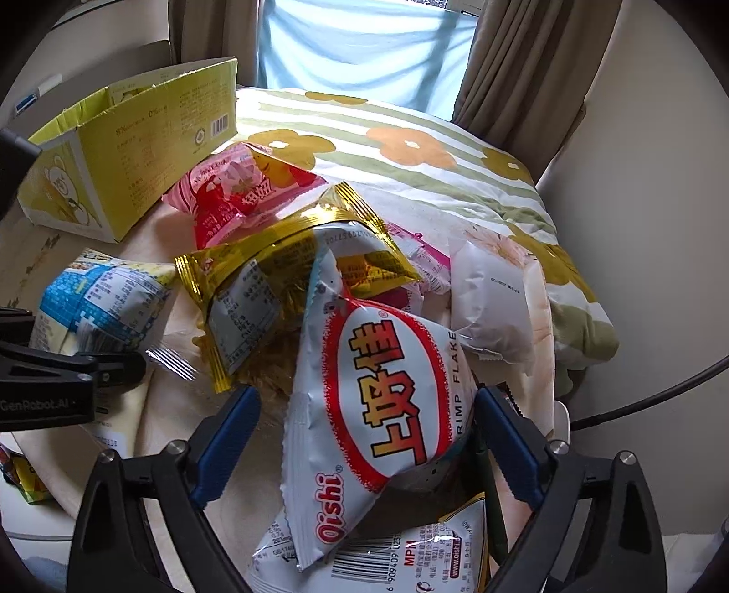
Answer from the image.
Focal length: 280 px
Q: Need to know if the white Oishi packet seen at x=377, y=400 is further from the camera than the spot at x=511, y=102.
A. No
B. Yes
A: A.
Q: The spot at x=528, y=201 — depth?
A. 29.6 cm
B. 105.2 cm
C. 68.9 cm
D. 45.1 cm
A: C.
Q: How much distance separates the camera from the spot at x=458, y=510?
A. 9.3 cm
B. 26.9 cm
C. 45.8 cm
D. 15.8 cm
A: A.
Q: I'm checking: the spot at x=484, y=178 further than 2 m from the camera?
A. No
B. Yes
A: A.
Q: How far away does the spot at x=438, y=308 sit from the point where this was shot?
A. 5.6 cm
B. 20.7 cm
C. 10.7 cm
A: B.
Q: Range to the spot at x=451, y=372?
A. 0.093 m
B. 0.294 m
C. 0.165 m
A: A.
